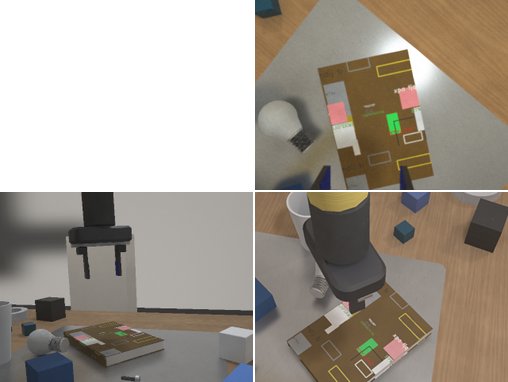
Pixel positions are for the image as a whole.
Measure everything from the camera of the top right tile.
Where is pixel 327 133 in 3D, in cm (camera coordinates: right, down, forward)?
(-7.7, 5.5, 29.6)

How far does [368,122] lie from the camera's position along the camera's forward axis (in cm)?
27.8

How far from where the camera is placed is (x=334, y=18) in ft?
0.910

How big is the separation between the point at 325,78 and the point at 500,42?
0.247m

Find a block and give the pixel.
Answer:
[264,4]

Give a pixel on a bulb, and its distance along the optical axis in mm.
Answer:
(283,124), 251 mm

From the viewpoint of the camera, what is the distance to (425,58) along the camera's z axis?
28.8cm

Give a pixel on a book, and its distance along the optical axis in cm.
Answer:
(376, 120), 27.8 cm

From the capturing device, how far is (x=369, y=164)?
28.5 cm

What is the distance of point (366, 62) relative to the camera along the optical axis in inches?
10.56

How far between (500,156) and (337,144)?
0.237 m

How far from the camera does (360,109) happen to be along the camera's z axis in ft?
0.903

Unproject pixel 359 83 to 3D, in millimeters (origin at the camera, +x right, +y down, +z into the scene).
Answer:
(-29, -15, 271)

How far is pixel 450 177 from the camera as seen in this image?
309mm

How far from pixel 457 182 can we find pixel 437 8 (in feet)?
0.831

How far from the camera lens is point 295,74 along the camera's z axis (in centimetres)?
28.5
